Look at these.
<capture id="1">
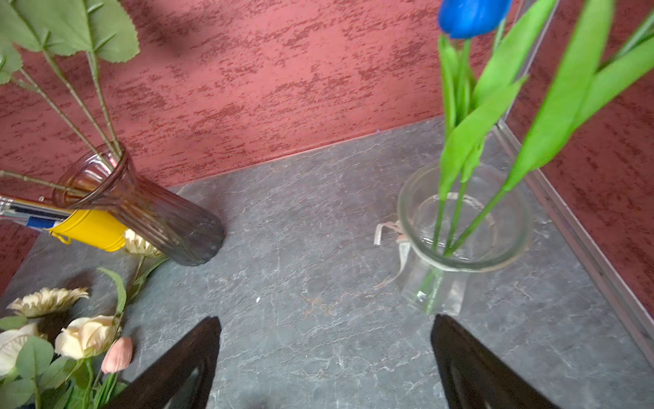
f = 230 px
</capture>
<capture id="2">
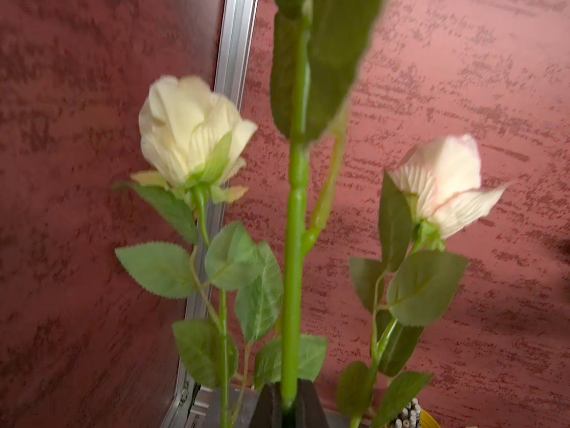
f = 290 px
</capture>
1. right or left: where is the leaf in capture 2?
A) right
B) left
B
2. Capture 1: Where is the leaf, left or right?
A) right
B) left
A
